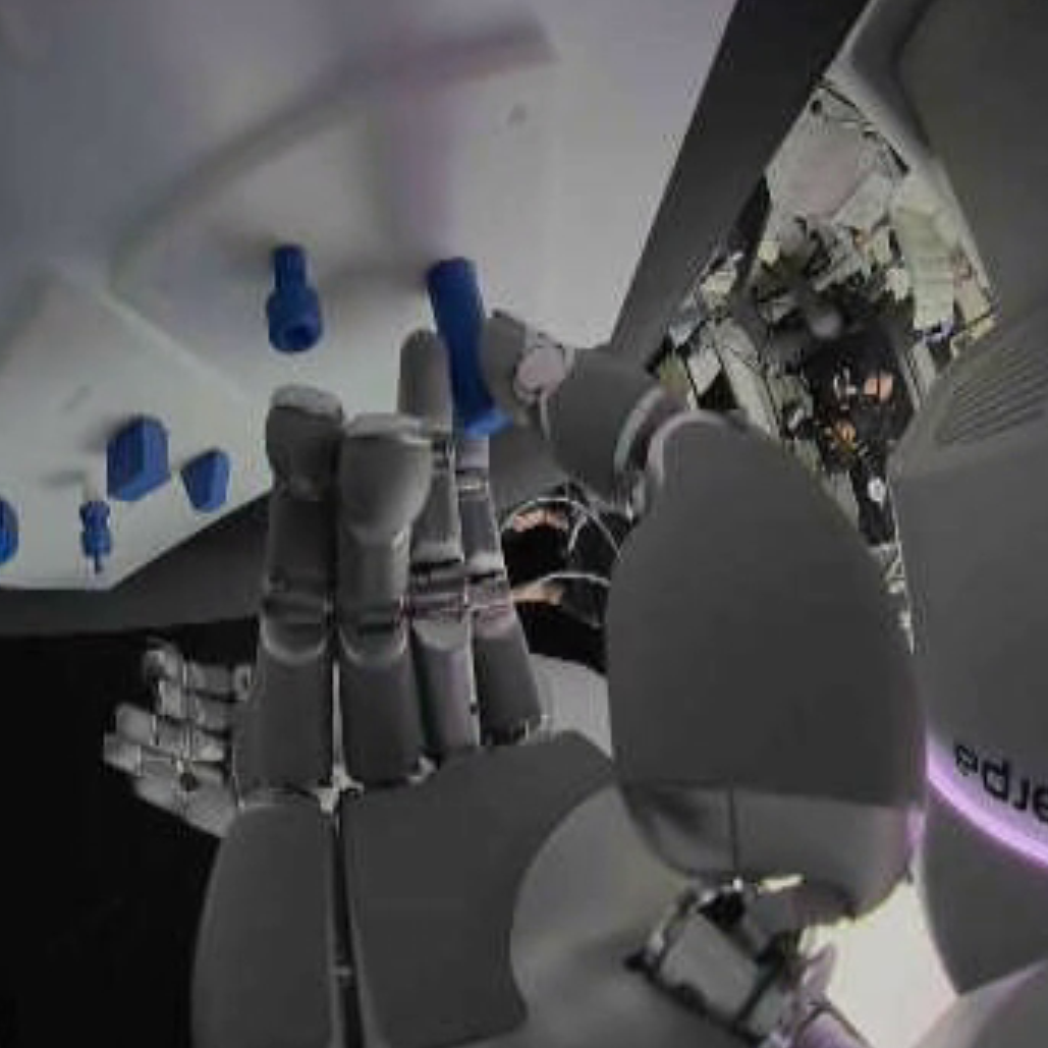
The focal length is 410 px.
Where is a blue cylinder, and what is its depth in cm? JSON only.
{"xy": [294, 319], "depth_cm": 7.9}
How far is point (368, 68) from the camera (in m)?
0.06
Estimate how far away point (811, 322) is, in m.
2.10
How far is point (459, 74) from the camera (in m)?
0.07
